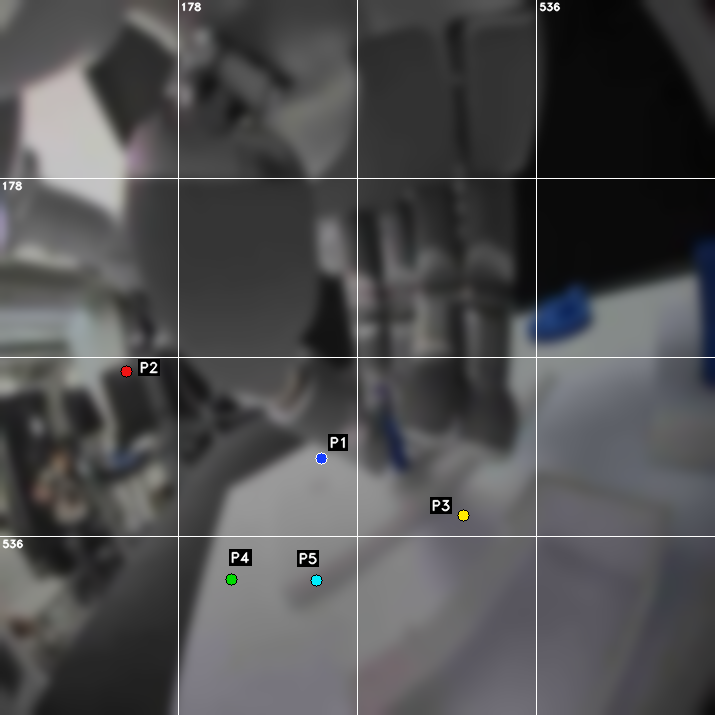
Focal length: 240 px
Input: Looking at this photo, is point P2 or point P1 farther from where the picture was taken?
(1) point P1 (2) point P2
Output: 2
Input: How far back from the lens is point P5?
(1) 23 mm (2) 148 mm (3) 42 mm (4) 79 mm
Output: 4
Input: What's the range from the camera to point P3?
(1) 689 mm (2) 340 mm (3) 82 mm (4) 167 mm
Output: 3
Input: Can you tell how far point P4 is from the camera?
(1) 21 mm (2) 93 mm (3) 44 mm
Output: 2
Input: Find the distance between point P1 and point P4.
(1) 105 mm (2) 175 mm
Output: 1
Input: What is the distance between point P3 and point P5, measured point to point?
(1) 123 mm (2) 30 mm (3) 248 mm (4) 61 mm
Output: 4
